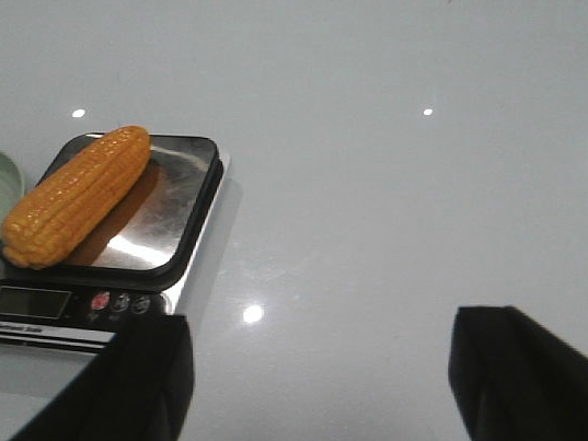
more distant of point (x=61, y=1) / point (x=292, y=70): Point (x=61, y=1).
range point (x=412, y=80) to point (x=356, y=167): 140 mm.
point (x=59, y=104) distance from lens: 579 mm.
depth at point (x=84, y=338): 350 mm.
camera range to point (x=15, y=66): 647 mm.
